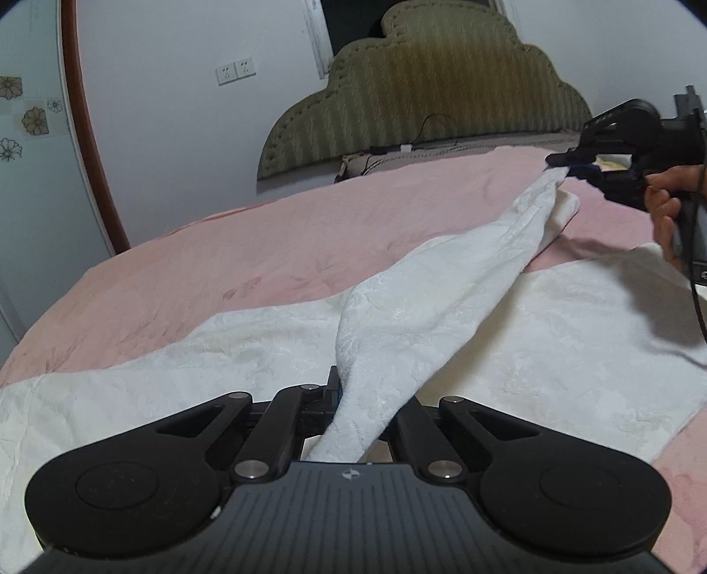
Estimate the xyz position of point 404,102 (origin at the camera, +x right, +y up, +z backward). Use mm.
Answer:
(259, 949, -1406)

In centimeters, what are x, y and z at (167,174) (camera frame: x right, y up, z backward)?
(-88.3, 59.5, -135.4)

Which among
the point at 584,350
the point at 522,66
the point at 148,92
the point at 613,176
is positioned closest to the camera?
the point at 584,350

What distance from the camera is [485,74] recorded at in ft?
4.575

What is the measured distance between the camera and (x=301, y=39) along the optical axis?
122.7 centimetres

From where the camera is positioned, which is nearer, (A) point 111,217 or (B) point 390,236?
(B) point 390,236

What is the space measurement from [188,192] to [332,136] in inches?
29.07

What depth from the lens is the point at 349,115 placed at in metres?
1.392

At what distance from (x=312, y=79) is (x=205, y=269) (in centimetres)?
132.2

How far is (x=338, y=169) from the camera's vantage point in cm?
152.9

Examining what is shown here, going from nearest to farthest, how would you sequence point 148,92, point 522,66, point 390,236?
point 390,236, point 148,92, point 522,66

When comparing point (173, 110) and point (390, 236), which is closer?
point (390, 236)

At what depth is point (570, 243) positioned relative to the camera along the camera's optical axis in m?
0.318

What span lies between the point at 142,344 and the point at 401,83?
1.584 metres

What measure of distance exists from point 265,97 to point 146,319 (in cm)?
136.9

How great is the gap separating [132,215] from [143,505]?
5.786ft

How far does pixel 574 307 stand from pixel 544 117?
1993 millimetres

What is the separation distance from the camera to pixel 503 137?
153.2 centimetres

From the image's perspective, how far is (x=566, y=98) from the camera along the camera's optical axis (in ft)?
4.956

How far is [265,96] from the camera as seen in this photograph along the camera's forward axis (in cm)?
131.5

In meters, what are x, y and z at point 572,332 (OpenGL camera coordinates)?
(0.162, -0.026, -0.204)

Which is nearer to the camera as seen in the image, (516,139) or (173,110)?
(173,110)

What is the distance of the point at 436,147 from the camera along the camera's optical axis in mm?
1383
